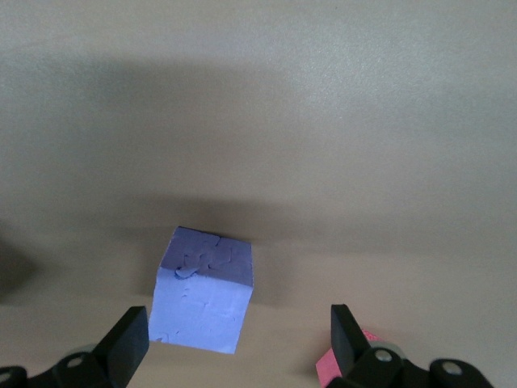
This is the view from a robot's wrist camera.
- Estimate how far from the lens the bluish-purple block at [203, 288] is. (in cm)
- Depth: 20.2 cm.
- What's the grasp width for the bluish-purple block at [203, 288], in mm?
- Close to 61 mm.
